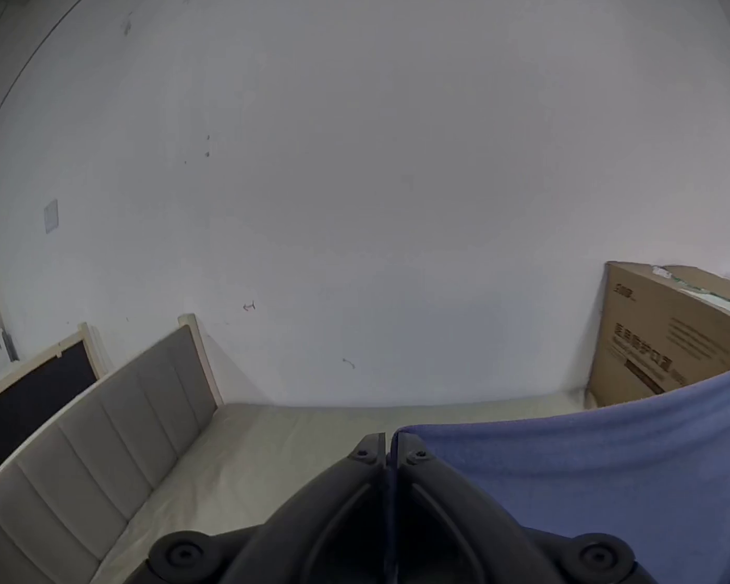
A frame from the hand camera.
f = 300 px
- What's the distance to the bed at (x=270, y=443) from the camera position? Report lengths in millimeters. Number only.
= 851
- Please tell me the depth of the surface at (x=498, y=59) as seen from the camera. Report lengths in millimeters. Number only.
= 672
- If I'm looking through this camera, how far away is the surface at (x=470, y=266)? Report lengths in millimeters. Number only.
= 866
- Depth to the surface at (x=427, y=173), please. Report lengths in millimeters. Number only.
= 810
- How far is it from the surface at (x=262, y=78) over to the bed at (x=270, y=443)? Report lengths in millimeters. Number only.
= 1188
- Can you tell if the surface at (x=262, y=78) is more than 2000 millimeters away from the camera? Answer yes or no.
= No.
